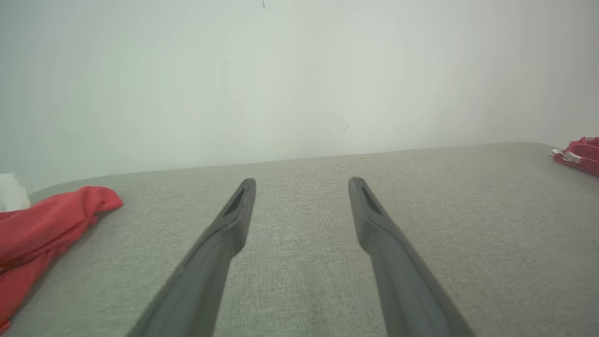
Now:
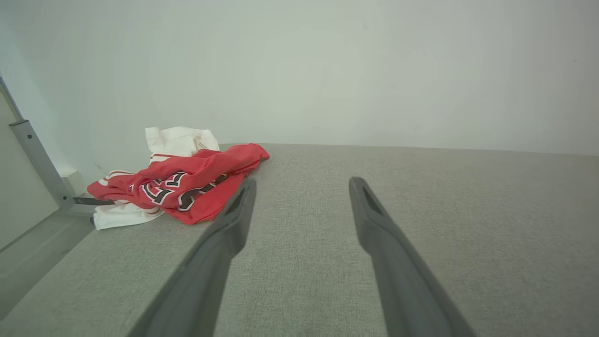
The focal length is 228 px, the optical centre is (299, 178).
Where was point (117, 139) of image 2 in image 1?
out of view
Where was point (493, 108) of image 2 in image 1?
[418, 101]
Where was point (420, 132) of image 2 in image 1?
[346, 134]
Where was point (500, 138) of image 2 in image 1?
[427, 133]
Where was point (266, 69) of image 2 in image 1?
[134, 66]
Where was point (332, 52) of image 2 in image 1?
[225, 40]
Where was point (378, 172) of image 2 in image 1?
[290, 209]
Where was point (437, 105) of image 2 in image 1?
[360, 102]
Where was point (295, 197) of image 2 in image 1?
[138, 292]
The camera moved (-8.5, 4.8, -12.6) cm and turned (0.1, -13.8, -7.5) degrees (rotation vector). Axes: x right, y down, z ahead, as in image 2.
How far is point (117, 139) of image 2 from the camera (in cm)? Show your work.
Same point in image 1: out of view, so can't triangulate
Estimated depth ~ 72.6 cm
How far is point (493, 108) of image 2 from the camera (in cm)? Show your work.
Same point in image 1: (418, 101)
Lens distortion: too large to triangulate
Estimated depth ~ 60.2 cm
